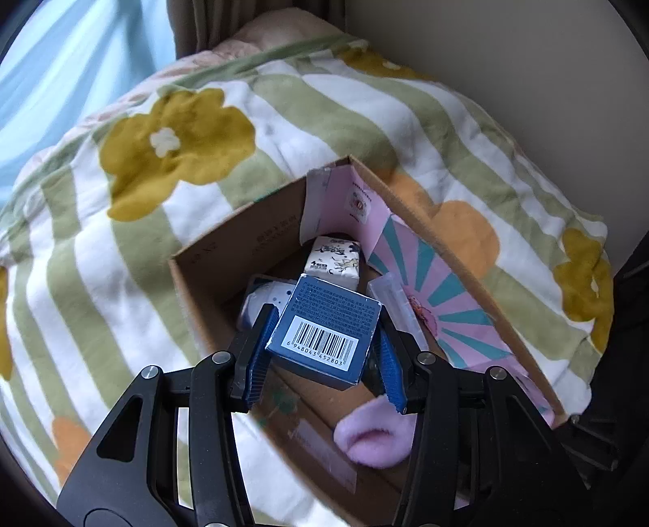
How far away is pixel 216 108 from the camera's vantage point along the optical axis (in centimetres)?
29.9

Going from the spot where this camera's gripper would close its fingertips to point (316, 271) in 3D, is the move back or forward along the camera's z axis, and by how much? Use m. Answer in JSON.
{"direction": "forward", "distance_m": 0.079}

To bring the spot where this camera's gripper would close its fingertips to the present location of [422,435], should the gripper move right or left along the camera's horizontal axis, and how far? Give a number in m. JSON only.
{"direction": "right", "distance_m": 0.025}

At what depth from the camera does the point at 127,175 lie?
0.262 m

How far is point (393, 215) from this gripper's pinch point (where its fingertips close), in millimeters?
101

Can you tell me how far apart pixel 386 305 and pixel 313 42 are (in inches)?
24.08

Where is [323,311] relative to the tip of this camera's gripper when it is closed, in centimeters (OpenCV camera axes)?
(0.0, -1.0, -3.3)

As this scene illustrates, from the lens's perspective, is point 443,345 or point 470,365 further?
point 443,345

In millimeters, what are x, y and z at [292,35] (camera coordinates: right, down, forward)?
(-78, -526, 444)

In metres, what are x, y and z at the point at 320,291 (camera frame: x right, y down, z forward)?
(-0.001, 0.017, 0.102)

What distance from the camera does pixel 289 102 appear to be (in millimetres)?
311

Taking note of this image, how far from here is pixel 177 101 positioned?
0.300 m

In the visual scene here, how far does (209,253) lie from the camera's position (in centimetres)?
17.8

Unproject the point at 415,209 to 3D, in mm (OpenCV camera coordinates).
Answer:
(113, -49, 293)

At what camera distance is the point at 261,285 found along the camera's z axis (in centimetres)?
21.9

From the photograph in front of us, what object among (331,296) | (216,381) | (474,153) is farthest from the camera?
(474,153)

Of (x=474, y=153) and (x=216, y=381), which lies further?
(x=474, y=153)

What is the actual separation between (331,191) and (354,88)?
21.5 cm

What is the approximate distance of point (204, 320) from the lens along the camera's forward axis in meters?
0.145

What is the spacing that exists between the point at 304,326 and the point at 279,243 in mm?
144

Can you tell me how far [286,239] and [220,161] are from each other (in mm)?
136

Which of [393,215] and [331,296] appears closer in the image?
[331,296]

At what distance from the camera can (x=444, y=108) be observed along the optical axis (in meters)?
0.325

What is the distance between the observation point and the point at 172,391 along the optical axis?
2.43 inches

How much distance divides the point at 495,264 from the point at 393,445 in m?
0.256

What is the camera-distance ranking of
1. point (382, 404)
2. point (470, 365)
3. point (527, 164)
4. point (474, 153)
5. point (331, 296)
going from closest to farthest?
point (331, 296)
point (382, 404)
point (470, 365)
point (474, 153)
point (527, 164)

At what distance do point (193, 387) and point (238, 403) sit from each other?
0.59 inches
